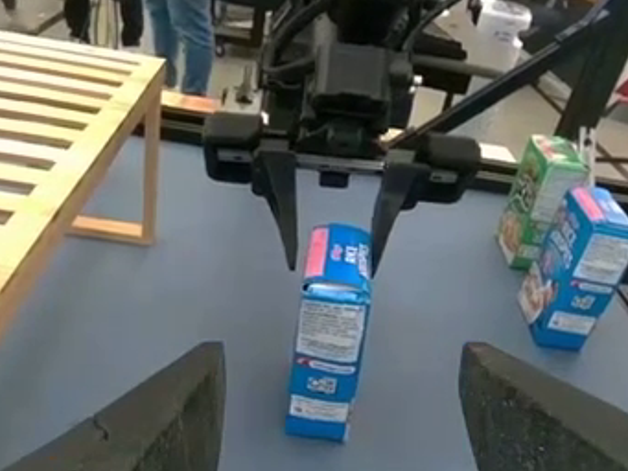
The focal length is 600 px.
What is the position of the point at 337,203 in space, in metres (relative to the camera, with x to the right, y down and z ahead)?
(0.027, -0.036, 0.685)

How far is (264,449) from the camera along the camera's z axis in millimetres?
380

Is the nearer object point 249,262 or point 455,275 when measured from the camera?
point 249,262

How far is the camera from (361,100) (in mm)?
372

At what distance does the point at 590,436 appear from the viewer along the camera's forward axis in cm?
6.9

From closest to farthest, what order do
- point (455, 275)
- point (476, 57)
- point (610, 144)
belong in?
point (455, 275) → point (476, 57) → point (610, 144)

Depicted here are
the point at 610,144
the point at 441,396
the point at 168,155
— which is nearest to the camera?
the point at 441,396

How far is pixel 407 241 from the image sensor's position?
64.1 centimetres

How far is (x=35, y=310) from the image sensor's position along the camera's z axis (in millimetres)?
447

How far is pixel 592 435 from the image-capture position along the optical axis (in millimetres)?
70

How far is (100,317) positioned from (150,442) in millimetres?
416

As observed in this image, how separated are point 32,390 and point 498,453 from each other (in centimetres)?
37.0

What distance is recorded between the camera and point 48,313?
44.5 cm

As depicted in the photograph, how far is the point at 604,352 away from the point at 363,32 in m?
0.358

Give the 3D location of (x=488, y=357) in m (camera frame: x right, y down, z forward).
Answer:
(0.028, 0.020, 0.097)

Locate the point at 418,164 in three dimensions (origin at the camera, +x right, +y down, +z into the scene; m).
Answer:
(0.070, -0.047, 0.404)

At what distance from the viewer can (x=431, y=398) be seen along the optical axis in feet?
1.474

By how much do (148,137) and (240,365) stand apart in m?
0.206

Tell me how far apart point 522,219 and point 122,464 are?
610mm

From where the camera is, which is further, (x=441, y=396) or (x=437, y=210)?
(x=437, y=210)

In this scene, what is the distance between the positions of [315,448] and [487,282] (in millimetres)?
292

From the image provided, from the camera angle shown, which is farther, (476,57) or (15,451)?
(476,57)

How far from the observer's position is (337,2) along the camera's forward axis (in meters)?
0.392
